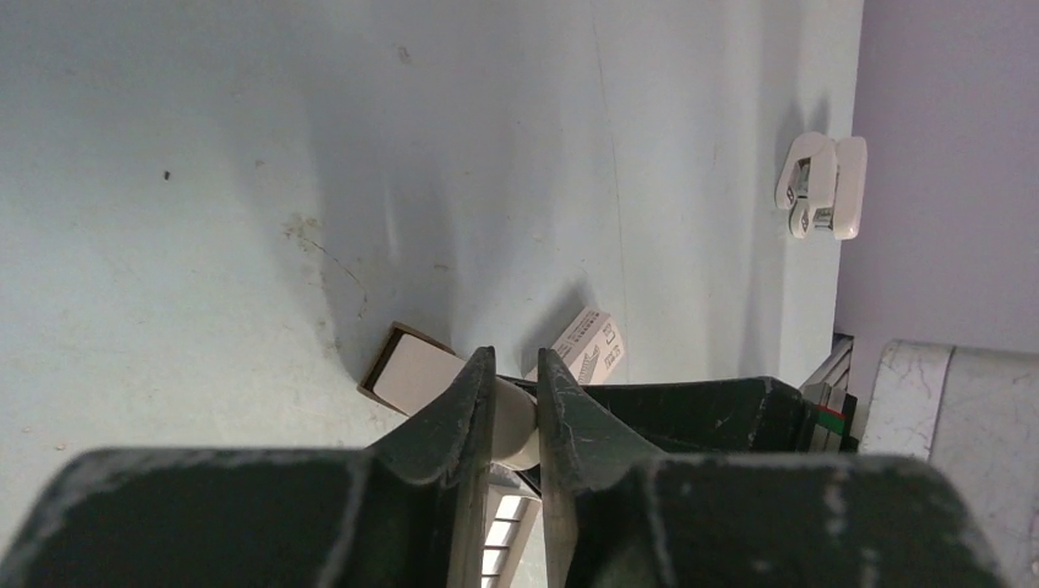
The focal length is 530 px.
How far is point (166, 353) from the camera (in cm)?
14.4
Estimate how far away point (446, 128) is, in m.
0.199
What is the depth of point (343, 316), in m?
0.181
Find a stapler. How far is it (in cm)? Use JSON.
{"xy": [809, 184], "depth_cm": 43.0}
